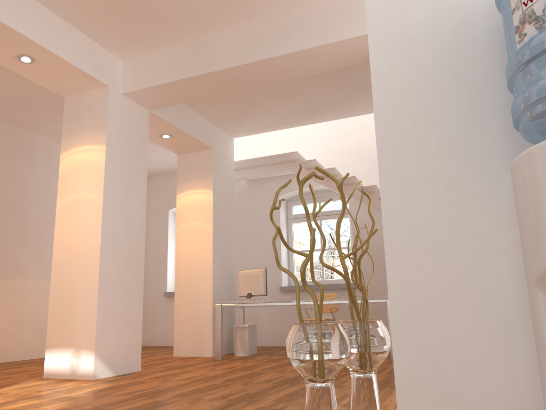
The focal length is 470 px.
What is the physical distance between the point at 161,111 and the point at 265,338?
4.35 metres

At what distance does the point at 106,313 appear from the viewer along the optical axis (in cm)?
469

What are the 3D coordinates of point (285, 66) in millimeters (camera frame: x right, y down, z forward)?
(127, -1398, 4778)

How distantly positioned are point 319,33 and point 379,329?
11.4 ft

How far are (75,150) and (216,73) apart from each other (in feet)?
5.73

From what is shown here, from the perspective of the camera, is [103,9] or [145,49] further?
[145,49]

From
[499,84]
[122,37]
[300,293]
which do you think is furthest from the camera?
[300,293]

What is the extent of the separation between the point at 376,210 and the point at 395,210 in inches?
242

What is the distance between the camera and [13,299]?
6700 mm

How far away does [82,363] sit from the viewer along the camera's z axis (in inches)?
178

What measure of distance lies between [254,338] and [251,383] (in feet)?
9.38

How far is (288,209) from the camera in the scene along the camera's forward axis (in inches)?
350

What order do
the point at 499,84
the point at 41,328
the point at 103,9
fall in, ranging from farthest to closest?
the point at 41,328 > the point at 103,9 > the point at 499,84

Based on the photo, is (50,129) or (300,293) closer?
(50,129)

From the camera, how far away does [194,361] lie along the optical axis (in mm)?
5958

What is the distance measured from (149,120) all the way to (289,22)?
213 cm

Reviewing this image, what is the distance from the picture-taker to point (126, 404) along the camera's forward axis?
3.17 metres

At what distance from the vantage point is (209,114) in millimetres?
6855

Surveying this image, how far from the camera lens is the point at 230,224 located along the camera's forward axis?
736 centimetres

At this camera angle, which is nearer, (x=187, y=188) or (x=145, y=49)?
(x=145, y=49)

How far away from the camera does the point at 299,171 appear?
63.7 inches

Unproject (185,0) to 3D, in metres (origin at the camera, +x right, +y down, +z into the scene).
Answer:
(-0.81, -1.88, 4.35)

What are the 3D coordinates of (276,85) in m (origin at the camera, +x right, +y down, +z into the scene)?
(0.05, -1.53, 6.02)
